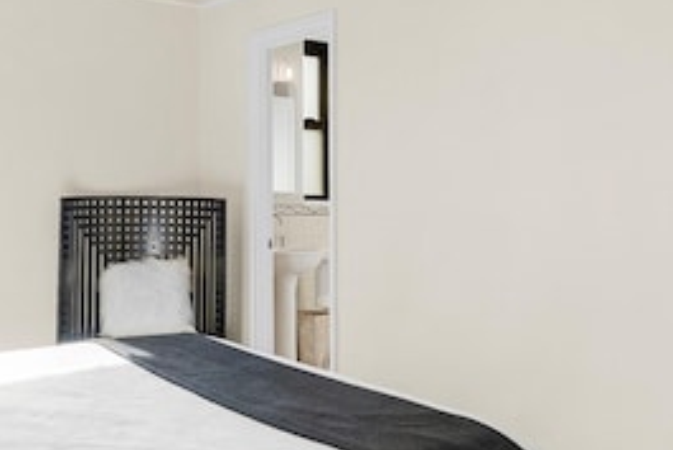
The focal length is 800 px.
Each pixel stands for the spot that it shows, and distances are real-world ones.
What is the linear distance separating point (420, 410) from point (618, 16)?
1.60 m

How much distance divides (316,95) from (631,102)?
3329 mm

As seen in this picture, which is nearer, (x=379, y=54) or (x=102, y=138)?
(x=379, y=54)

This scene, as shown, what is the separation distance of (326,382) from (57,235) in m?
2.47

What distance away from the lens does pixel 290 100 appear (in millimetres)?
5799

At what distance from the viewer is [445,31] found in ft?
11.4

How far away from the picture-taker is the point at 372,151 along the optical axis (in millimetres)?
3835

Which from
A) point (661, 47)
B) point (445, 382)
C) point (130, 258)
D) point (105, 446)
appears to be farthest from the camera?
point (130, 258)

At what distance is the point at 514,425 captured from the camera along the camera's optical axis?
129 inches

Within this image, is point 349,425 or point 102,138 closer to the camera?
point 349,425

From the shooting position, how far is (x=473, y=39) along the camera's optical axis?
11.1 feet

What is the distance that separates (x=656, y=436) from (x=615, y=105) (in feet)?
3.69

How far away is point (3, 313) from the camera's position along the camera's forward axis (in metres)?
4.15

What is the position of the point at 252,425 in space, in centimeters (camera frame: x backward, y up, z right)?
(-204, -50, -22)

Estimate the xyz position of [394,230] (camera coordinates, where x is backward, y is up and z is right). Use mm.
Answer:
(-3733, -17, 251)

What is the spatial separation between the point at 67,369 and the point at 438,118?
1.87 meters

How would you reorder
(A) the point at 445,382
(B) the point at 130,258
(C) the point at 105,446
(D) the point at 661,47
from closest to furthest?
(C) the point at 105,446 < (D) the point at 661,47 < (A) the point at 445,382 < (B) the point at 130,258

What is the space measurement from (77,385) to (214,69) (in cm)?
287

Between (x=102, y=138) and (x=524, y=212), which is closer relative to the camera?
(x=524, y=212)

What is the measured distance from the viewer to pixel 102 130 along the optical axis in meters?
4.54

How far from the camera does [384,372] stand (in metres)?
3.81

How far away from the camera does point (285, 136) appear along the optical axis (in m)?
5.78

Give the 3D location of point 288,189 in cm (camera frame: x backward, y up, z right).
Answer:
(-578, 26, -37)
